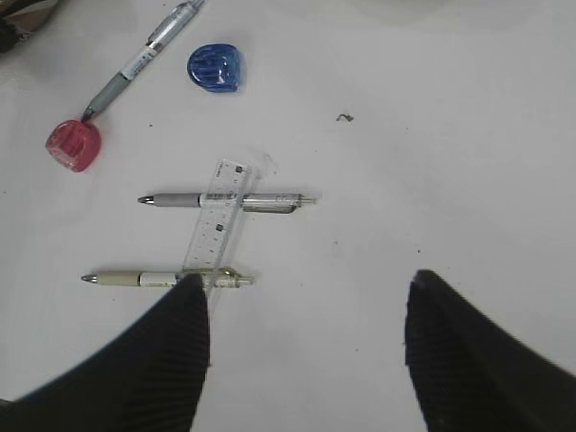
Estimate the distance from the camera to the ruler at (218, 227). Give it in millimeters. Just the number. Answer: 382
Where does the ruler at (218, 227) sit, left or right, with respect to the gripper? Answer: left
